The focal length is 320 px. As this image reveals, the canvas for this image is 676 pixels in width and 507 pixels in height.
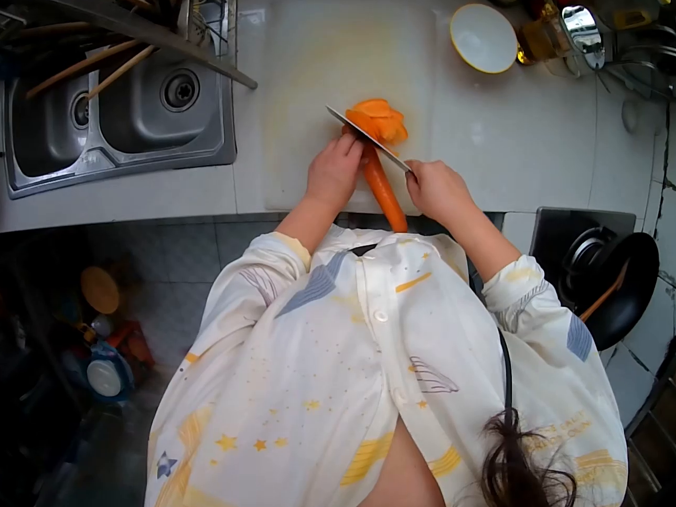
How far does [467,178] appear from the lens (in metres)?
0.58

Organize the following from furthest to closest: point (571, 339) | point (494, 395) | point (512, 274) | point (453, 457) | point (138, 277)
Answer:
point (138, 277)
point (512, 274)
point (571, 339)
point (494, 395)
point (453, 457)

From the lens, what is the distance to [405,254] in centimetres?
37.8

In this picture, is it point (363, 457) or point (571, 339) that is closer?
point (363, 457)

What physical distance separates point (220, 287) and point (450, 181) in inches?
12.84

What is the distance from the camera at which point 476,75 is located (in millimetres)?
491

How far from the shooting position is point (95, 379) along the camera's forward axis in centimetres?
114.2

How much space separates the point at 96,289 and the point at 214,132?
3.795 ft

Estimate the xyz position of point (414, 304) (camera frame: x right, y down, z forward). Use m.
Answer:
(0.074, 0.050, 0.303)

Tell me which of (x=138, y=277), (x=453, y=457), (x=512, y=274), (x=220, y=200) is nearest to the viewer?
(x=453, y=457)

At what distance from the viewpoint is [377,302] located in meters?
0.33

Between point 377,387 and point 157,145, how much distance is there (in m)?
0.63

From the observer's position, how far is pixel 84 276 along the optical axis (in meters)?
1.16

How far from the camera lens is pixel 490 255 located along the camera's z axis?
1.254 ft

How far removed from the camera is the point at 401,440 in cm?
19.9

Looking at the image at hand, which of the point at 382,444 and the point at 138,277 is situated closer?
the point at 382,444

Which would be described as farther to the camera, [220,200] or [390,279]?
[220,200]

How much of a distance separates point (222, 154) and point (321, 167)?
219mm

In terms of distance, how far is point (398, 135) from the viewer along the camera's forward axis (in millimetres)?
516

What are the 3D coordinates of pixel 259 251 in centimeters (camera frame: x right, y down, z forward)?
(-9.0, -0.3, 36.5)

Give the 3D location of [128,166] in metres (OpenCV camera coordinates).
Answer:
(-0.432, -0.180, 0.546)

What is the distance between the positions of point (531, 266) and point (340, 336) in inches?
10.71

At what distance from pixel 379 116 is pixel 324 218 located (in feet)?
0.70
